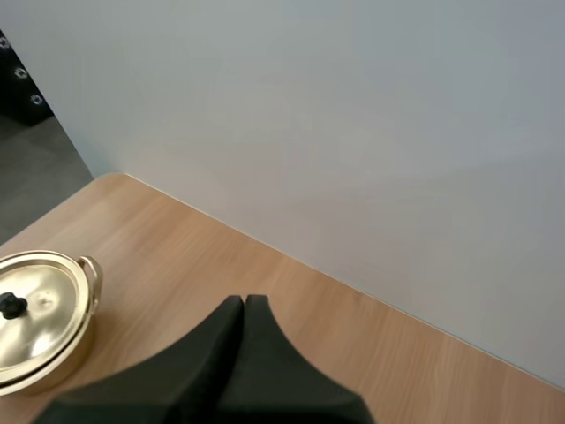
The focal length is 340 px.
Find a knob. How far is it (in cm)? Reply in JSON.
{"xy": [11, 305], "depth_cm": 40.5}
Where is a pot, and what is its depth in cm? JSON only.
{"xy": [66, 349], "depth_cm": 39.9}
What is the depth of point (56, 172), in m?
1.740
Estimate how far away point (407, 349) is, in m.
0.474
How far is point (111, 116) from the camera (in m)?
0.572
